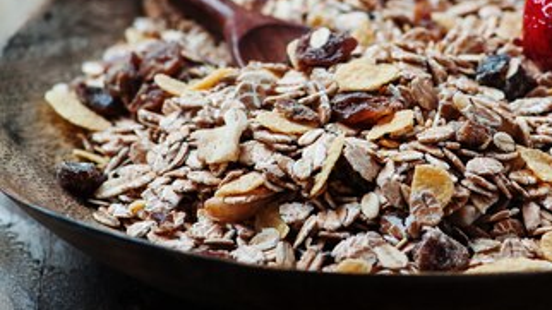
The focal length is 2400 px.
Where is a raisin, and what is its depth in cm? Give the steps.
Pixel: (362, 108)
Edges: (333, 110), (398, 107)
Span in the image = √((398 - 333)² + (110 - 107)²) = 65 px
True span ≈ 1.2 cm
Distance = focal length × true span / span in the image = 2400 × 1.2 / 65 = 44.3 cm
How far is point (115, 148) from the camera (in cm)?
47.4
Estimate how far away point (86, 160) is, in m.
0.476
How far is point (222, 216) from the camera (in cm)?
44.7
